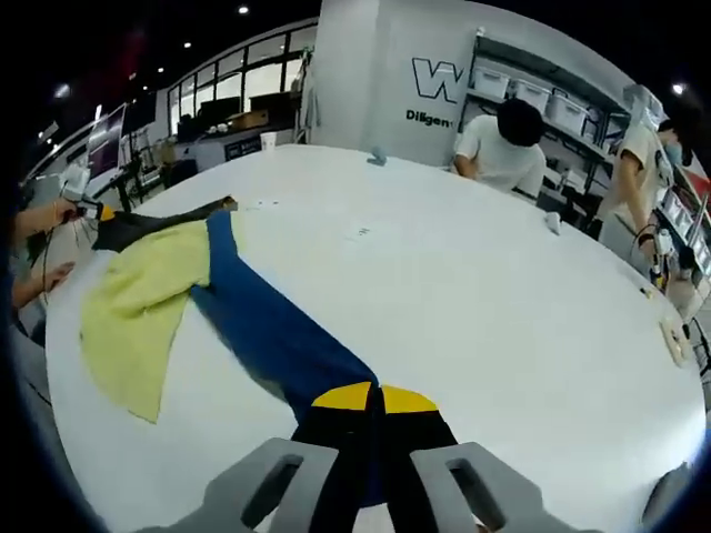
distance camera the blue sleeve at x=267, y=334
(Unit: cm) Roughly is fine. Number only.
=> 19
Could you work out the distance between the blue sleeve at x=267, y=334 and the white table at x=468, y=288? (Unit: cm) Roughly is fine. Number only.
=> 25
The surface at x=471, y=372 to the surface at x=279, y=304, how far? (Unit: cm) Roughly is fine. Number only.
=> 20
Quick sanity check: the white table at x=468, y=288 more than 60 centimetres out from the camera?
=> no
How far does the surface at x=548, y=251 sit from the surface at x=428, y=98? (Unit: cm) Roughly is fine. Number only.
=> 225
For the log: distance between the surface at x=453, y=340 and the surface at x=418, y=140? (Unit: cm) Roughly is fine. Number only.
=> 248
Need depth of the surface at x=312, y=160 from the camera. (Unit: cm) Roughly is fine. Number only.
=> 71
